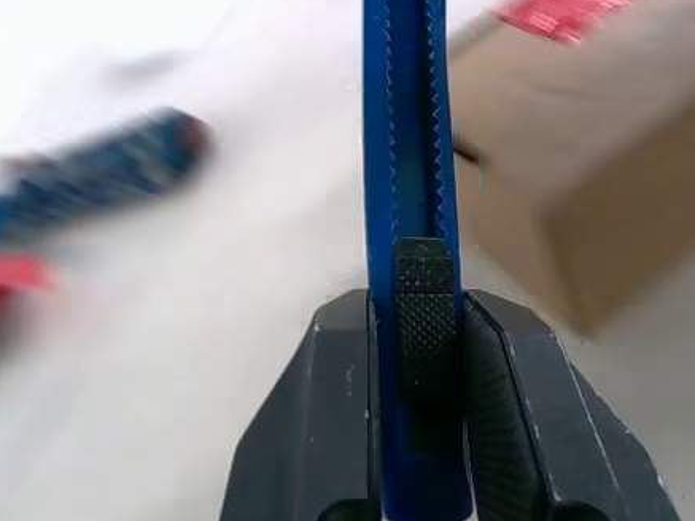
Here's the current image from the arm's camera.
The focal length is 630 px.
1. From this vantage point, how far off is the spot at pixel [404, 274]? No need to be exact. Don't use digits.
Nine centimetres
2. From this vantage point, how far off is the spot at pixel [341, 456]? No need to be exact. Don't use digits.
Six centimetres
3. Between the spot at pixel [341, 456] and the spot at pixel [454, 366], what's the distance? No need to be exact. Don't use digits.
Three centimetres
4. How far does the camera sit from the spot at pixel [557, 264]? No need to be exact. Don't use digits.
Eighteen centimetres
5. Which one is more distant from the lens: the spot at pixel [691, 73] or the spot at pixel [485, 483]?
The spot at pixel [691, 73]
